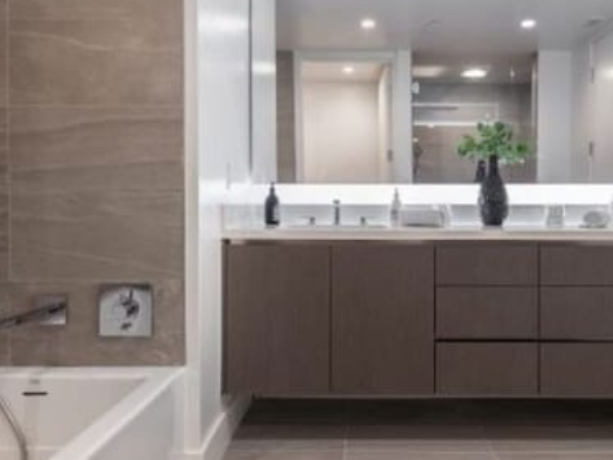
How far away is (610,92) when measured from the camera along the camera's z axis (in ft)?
10.5

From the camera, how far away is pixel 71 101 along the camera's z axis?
220 centimetres

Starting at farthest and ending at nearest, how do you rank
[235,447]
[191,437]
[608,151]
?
[608,151] → [235,447] → [191,437]

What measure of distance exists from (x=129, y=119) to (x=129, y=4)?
35cm

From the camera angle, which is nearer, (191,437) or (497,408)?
(191,437)

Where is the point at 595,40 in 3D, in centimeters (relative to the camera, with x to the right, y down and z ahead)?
(137, -90, 323)

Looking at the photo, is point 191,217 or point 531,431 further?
point 531,431

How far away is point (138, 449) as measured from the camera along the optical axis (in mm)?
1705

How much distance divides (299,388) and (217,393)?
30 cm

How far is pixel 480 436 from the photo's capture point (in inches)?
105

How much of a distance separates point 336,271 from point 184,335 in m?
0.65

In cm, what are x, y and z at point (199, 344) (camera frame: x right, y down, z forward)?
(-33, 36, 220)

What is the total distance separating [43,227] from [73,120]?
0.34 meters

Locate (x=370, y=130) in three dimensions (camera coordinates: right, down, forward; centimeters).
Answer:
(30, -46, 324)

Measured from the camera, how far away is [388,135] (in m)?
3.24

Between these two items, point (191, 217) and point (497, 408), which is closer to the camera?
point (191, 217)

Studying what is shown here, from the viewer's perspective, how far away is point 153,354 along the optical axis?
219 cm

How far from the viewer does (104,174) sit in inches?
86.6

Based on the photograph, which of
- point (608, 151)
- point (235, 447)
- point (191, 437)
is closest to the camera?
point (191, 437)

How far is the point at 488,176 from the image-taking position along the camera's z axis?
296cm

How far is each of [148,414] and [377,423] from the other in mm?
1303

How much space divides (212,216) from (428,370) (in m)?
0.97

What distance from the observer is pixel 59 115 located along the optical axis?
86.7 inches
